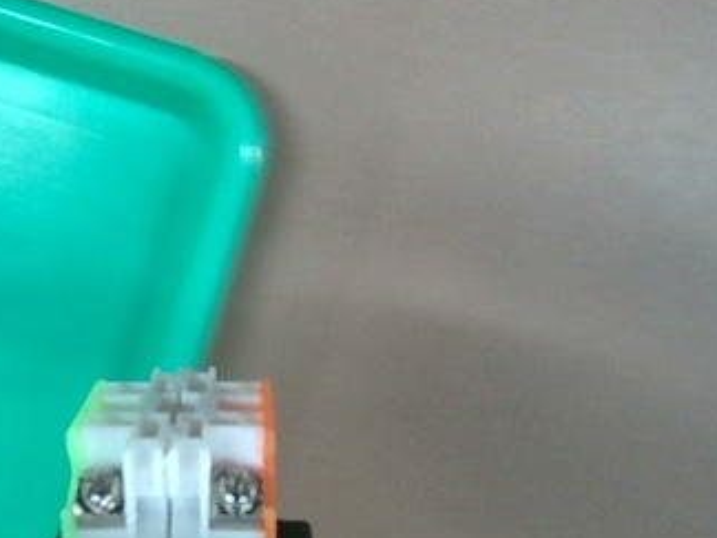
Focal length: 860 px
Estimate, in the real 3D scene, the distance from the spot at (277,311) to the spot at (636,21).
Estimated: 14.7 cm.
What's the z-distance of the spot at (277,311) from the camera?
Somewhere near 29.2 cm.
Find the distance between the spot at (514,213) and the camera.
It's 29.4 cm away.
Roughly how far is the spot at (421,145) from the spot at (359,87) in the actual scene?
roughly 2.8 cm
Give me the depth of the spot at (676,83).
The depth is 29.0 cm.
